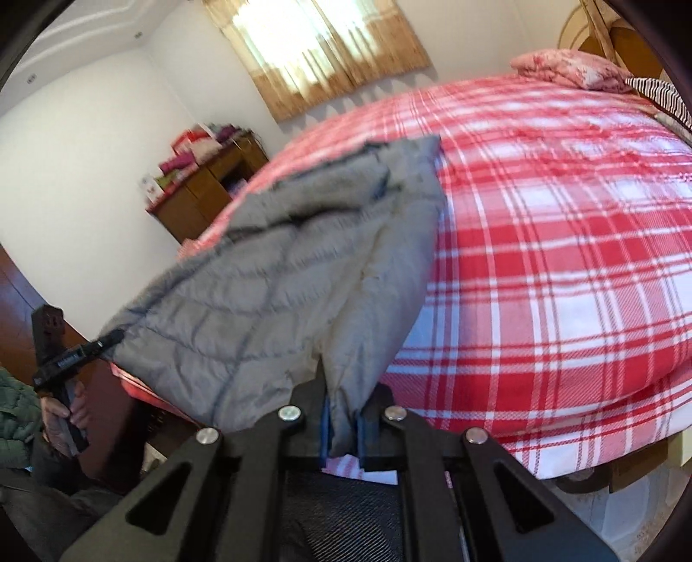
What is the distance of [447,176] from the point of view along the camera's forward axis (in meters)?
0.349

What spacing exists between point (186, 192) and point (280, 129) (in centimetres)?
118.2

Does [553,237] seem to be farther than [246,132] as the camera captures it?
No

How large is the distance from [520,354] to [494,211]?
17.3cm

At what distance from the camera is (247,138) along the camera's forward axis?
2.110 m

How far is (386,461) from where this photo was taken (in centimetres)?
6.7

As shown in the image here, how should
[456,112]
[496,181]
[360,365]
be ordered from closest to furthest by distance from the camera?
[360,365]
[496,181]
[456,112]

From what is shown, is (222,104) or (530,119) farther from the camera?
(222,104)

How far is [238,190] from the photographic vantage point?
6.819 ft

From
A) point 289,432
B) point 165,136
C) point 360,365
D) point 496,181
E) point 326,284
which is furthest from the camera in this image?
point 165,136

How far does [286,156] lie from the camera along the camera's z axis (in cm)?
100.8

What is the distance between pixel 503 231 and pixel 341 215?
19.7cm

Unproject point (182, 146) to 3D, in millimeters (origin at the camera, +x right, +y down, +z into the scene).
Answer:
(-1465, -1390, 1891)

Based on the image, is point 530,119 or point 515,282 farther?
point 530,119

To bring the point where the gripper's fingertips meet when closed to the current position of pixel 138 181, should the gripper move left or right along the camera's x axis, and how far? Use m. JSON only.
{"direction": "left", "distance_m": 1.597}

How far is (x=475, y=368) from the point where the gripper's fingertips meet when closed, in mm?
132

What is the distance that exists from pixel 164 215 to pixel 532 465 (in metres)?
2.407

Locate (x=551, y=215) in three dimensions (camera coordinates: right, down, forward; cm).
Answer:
(23.7, -8.8, 21.4)

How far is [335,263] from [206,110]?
290.5 cm

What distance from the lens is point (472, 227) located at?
266 mm

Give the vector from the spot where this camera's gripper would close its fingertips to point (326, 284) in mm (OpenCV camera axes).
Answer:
(-13, -46, 124)

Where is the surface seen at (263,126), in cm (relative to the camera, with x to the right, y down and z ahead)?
(-73.7, -164.9, 215.6)

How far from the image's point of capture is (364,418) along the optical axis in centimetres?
8.2

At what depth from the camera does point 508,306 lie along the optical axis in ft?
0.659

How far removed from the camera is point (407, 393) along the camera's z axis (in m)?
0.212

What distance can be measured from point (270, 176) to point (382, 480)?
3.042 feet

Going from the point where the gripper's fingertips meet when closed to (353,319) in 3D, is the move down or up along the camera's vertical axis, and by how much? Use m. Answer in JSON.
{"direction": "up", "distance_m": 0.025}
